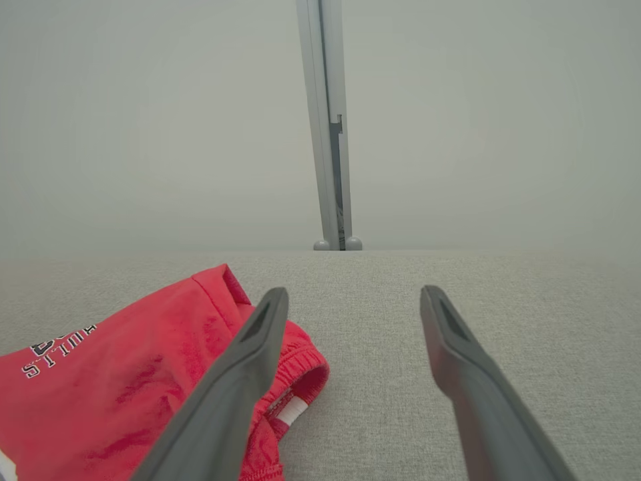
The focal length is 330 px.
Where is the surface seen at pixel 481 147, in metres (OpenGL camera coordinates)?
(0.310, 0.181, -0.627)

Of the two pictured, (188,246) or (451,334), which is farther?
(188,246)

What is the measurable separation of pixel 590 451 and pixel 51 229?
1.074 meters

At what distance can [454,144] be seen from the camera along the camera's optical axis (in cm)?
63.5

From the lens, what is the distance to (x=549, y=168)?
0.621 metres

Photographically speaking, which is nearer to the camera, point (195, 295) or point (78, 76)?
point (195, 295)

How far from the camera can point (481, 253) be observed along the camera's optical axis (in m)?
0.413

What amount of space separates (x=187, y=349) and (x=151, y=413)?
0.039 metres

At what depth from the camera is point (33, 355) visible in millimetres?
266

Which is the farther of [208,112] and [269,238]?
[269,238]

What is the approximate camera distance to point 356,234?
2.491 ft

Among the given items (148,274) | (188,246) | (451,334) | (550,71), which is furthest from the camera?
(188,246)

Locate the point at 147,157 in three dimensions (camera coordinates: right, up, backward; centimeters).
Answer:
(-36.1, 17.0, -73.1)

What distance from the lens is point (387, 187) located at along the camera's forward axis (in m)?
0.696

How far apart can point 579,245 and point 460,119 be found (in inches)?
15.55

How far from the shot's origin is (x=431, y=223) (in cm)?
71.4

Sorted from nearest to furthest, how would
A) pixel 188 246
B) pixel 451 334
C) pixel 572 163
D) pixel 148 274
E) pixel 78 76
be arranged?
1. pixel 451 334
2. pixel 148 274
3. pixel 572 163
4. pixel 78 76
5. pixel 188 246

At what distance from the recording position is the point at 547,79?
55.8cm

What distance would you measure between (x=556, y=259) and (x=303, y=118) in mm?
494

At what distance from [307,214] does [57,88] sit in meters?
0.540

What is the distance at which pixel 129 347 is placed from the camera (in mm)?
199

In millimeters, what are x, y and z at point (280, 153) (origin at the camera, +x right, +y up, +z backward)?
(-81, 174, -688)

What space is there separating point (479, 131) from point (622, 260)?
1.495ft
